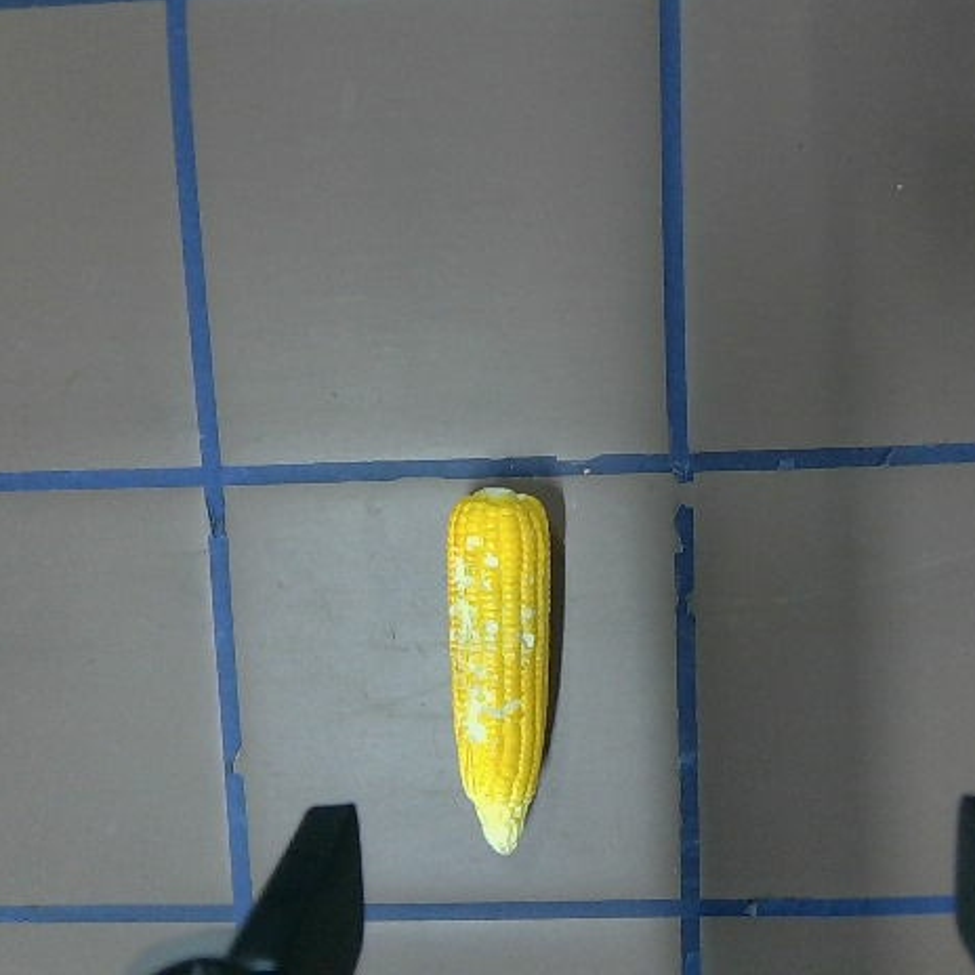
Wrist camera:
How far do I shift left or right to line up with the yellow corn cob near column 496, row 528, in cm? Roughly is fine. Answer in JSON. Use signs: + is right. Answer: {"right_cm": -5}
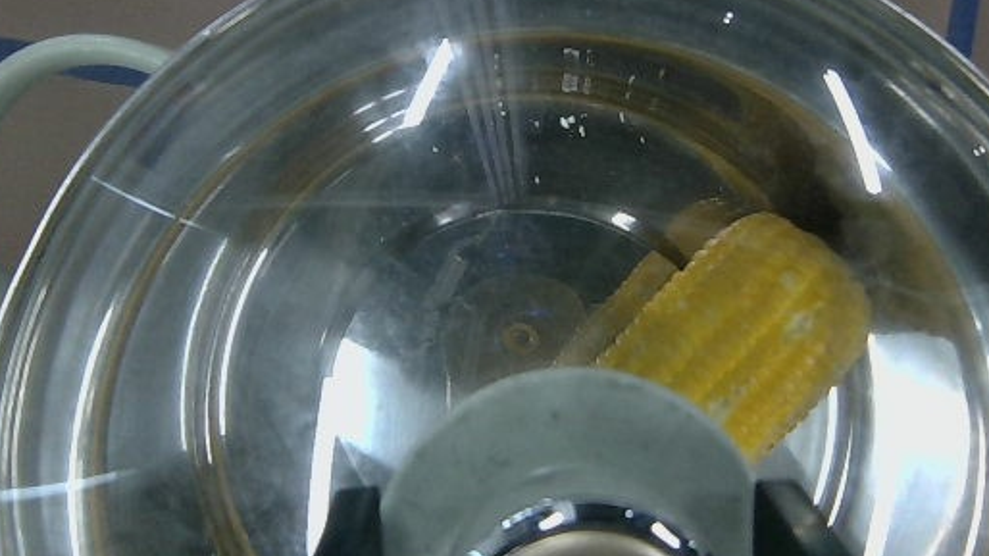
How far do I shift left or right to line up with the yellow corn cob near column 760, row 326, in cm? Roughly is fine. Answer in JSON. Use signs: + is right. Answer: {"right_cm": 6}
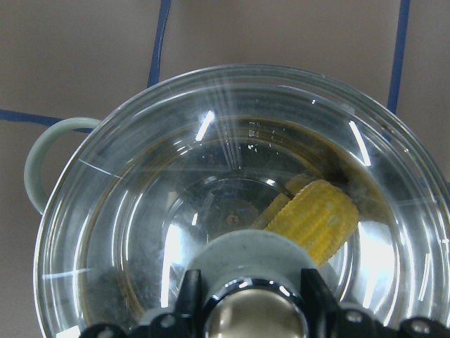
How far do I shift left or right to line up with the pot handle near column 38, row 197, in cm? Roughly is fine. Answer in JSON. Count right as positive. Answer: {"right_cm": -13}
